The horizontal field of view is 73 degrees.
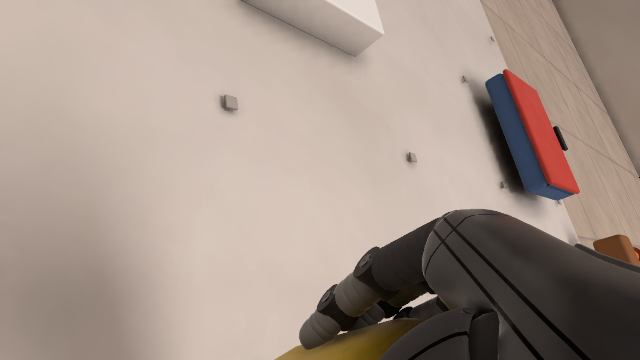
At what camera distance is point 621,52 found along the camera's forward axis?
2.145 meters

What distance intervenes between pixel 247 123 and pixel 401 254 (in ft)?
0.865

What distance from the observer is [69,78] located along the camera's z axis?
0.275 meters

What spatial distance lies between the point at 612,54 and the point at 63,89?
2563 mm

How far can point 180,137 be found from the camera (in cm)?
31.6

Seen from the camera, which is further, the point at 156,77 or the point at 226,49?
the point at 226,49

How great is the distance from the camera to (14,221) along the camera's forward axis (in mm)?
224

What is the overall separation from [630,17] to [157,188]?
8.518 feet

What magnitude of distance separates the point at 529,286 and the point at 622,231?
5.000ft

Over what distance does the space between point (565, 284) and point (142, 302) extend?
24.0 cm

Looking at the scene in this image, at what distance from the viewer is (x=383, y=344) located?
0.126 metres

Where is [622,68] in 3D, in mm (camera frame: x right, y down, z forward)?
(1483, -547, 2132)

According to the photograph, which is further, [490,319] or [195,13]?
[195,13]

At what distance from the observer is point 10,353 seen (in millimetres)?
202

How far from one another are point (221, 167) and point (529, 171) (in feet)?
1.831

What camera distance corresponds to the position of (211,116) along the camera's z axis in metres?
0.344

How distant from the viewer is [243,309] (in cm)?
29.5

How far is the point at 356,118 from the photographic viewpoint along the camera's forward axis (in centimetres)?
49.1

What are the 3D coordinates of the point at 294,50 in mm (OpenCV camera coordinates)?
(-27, -137, 460)

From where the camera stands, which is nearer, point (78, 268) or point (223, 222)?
point (78, 268)

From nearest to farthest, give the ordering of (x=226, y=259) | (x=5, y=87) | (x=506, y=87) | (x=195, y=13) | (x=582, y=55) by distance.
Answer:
(x=5, y=87), (x=226, y=259), (x=195, y=13), (x=506, y=87), (x=582, y=55)

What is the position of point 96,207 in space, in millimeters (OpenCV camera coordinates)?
(-131, 16, 255)

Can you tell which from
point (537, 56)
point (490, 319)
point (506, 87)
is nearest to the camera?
point (490, 319)
